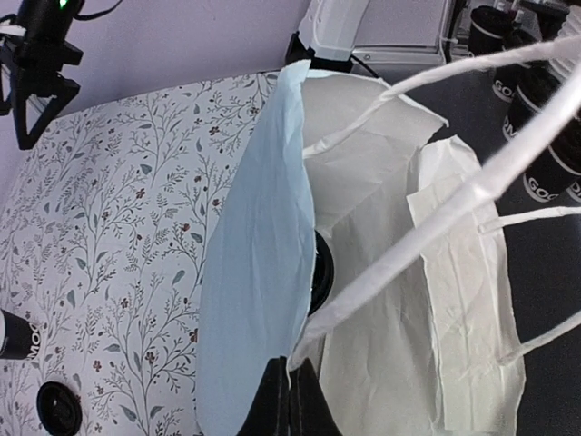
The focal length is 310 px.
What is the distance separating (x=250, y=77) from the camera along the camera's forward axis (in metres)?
0.557

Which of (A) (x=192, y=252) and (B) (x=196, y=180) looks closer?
(A) (x=192, y=252)

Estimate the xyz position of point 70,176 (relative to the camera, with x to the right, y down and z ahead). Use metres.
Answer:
(-0.442, -0.075, 0.520)

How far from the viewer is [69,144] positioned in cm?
57.0

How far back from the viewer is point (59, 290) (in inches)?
16.07

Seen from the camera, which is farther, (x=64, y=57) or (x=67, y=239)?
(x=67, y=239)

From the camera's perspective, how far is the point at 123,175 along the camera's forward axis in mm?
492

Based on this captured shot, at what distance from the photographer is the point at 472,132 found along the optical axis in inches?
16.91

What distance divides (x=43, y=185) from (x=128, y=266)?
350mm

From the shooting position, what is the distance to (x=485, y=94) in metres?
0.463

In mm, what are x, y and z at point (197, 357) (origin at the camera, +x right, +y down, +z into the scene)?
(-72, 115, 223)

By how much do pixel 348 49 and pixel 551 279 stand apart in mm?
402

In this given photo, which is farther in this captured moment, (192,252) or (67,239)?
(67,239)

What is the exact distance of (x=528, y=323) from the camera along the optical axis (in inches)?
11.48

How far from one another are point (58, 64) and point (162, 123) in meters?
0.351

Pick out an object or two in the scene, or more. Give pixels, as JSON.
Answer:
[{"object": "white handle", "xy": [436, 228]}]

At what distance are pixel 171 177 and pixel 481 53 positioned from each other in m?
0.612

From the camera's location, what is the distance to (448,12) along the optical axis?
44.1 cm
